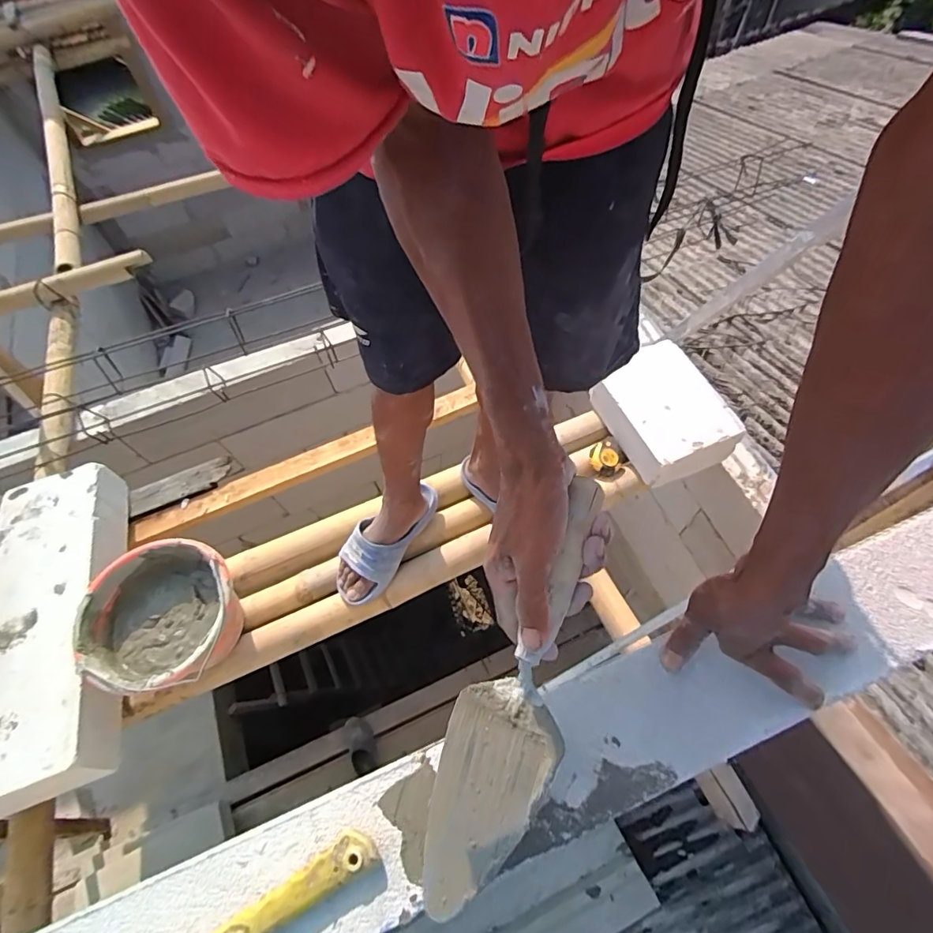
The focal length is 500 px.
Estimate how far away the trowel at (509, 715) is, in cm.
36.9
